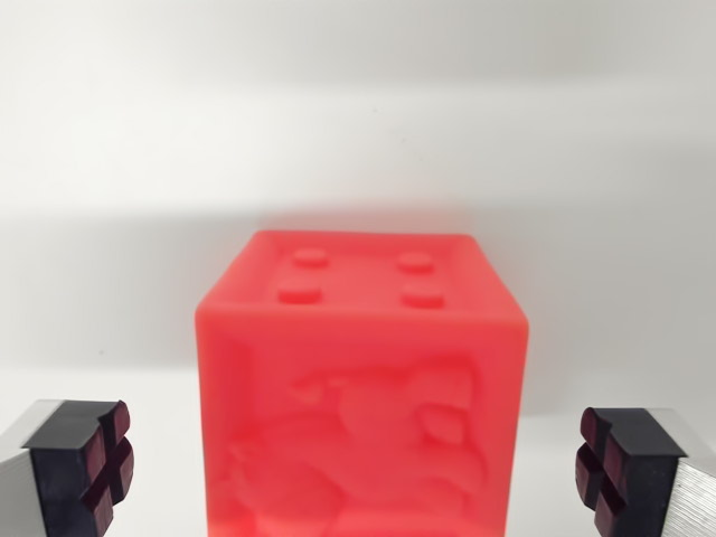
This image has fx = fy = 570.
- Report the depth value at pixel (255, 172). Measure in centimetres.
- 13.6 centimetres
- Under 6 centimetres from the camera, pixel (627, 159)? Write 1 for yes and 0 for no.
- 0
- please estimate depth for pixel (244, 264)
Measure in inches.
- 4.5 inches
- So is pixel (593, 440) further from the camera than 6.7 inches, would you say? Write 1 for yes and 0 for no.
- 0
